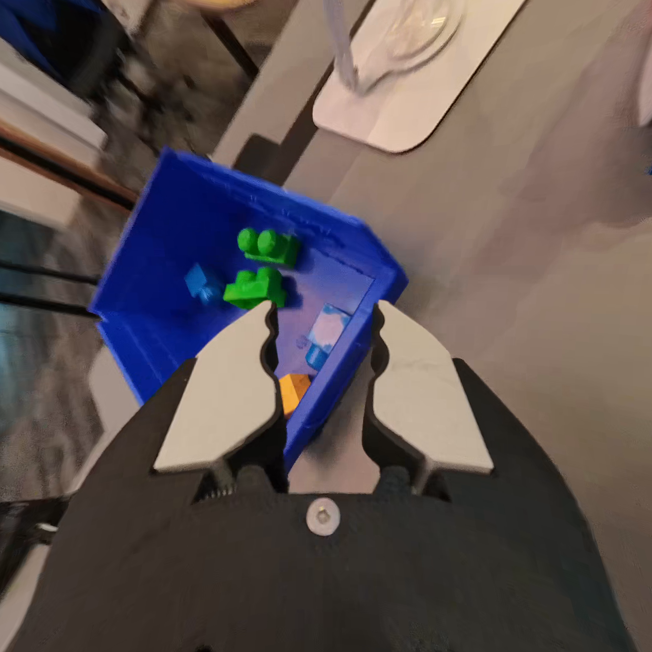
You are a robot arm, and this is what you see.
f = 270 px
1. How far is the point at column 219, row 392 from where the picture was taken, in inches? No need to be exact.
3in
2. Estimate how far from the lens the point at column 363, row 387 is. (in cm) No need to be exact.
25cm
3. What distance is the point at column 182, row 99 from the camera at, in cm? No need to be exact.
221cm
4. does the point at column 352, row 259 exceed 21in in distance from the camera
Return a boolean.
false
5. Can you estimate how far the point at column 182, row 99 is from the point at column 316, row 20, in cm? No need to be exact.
260cm
